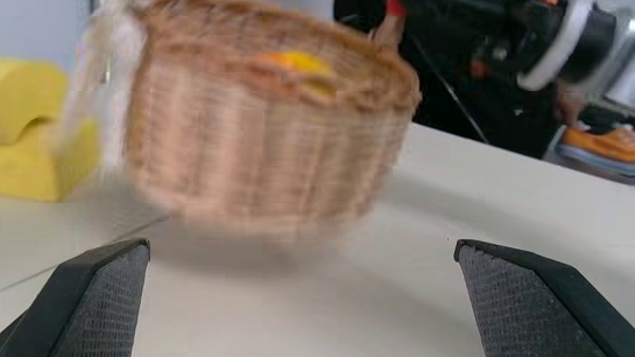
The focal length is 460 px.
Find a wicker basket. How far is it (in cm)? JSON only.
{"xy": [242, 145], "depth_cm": 24.3}
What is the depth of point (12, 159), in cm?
39.0
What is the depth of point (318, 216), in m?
0.272
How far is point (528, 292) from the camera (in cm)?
7.7
